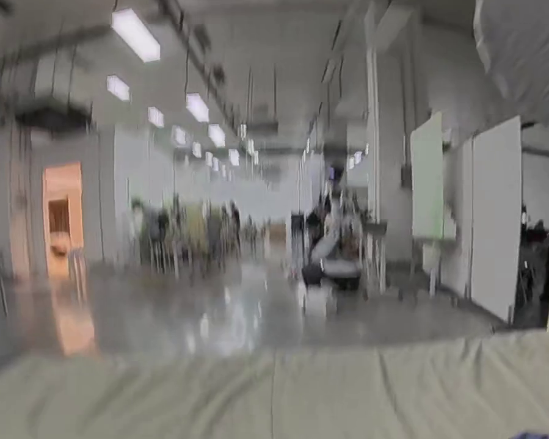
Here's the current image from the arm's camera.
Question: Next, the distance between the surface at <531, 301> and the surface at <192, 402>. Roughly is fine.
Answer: Best guess: 15 feet.

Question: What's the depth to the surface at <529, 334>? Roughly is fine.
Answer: Maybe 3 feet.

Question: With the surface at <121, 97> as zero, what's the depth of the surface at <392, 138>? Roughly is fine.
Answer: Just about -4 feet.

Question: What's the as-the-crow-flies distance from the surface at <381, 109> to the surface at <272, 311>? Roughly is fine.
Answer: I get 14 feet.

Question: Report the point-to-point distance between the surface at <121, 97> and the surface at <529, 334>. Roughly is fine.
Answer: Approximately 28 feet.

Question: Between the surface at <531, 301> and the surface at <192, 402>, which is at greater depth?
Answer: That's the surface at <531, 301>.

